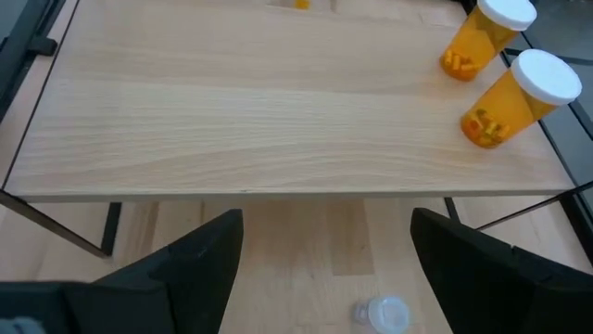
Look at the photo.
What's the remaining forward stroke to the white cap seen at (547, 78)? 10.3 centimetres
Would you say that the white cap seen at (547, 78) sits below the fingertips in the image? no
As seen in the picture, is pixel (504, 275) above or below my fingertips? below
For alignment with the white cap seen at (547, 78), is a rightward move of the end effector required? yes
